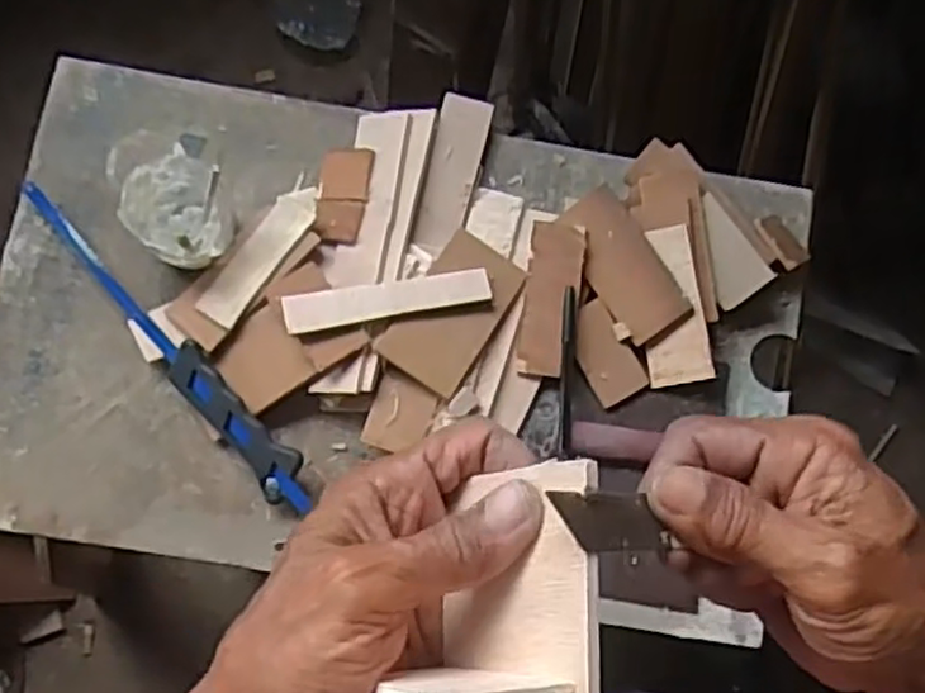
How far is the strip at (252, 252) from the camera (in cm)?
64.8
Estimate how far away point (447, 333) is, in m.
0.643
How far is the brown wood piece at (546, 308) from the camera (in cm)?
66.0
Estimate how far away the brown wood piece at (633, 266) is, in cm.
66.3
